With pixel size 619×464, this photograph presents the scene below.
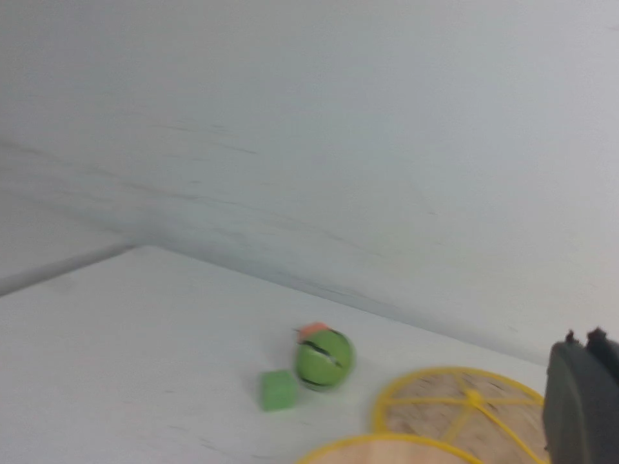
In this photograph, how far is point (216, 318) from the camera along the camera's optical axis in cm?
87.7

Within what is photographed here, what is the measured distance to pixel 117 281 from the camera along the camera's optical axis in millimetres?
1004

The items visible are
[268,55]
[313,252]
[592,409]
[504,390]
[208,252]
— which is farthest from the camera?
[208,252]

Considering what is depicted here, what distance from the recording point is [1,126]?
1.16 m

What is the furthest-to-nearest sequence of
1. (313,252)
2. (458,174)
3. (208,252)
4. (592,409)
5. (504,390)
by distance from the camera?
1. (208,252)
2. (313,252)
3. (458,174)
4. (504,390)
5. (592,409)

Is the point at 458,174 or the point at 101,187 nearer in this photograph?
the point at 458,174

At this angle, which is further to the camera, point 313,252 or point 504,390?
point 313,252

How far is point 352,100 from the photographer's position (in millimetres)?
831

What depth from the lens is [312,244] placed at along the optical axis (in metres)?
0.95

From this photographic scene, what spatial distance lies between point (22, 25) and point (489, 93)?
808 millimetres

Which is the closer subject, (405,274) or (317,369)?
(317,369)

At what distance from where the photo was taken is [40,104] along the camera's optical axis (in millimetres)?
1099

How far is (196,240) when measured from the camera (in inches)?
41.98

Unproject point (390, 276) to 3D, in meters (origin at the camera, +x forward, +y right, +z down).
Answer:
(0.894, 0.125, 0.068)

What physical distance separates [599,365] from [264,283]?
90.6 cm

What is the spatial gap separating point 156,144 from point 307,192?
0.948 ft

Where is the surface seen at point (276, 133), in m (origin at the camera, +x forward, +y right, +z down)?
(0.909, -0.050, -0.152)

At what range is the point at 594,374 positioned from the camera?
0.09 metres

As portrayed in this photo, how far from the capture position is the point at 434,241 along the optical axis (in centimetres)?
84.0

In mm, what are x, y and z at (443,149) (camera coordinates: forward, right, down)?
(791, 183, -114)

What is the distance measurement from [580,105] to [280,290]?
20.84 inches

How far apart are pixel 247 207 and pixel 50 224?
42.5cm

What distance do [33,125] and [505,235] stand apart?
868 millimetres
